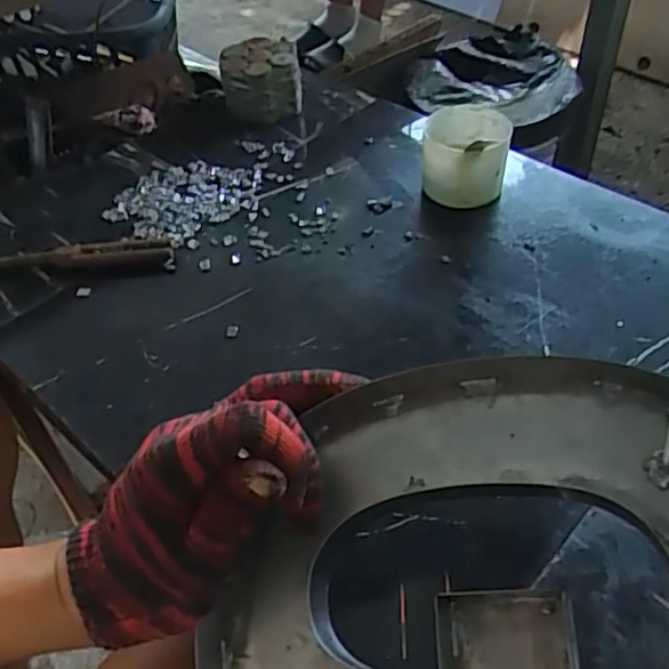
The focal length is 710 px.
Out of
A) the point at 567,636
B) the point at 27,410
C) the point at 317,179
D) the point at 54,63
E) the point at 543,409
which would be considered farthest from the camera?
the point at 54,63

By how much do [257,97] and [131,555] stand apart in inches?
17.40

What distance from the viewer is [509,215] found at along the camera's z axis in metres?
0.539

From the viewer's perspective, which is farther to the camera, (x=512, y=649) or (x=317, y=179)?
(x=317, y=179)

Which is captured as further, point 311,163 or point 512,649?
point 311,163

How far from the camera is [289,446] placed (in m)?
0.298

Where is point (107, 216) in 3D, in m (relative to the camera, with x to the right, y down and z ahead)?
(-0.181, -0.094, 0.563)

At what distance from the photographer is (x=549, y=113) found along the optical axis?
1.204 meters

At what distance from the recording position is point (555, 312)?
469 millimetres

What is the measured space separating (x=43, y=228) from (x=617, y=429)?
0.449m

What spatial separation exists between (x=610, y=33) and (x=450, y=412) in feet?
4.209

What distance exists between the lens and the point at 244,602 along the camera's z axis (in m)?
0.342

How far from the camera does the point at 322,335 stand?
1.527 ft

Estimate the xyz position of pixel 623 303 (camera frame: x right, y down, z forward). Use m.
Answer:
(0.194, -0.021, 0.472)

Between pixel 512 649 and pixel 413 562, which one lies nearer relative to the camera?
pixel 512 649

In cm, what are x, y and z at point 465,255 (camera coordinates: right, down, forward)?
(9.5, -5.8, 51.2)

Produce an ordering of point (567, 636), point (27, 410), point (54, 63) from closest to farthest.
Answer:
point (567, 636) → point (27, 410) → point (54, 63)

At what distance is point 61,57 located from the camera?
1.682 metres

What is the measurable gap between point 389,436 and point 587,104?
3.880 ft

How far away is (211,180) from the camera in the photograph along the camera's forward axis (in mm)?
587

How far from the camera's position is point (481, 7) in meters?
2.294

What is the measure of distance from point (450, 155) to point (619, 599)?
32.6 centimetres

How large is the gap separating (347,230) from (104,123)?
110.6 cm
